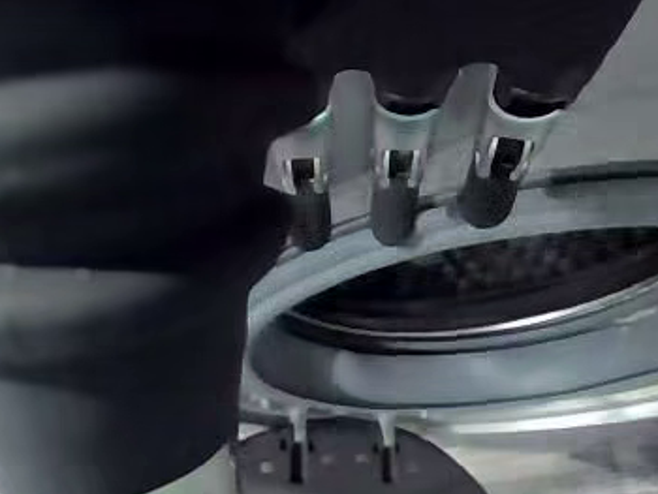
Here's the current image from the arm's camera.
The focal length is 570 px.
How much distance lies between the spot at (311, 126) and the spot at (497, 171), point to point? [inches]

2.0

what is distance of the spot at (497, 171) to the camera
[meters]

0.141

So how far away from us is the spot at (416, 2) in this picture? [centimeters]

6.6

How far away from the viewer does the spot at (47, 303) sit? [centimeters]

5.4

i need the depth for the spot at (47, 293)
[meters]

0.054

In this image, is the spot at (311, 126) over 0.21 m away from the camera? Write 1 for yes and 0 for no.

0

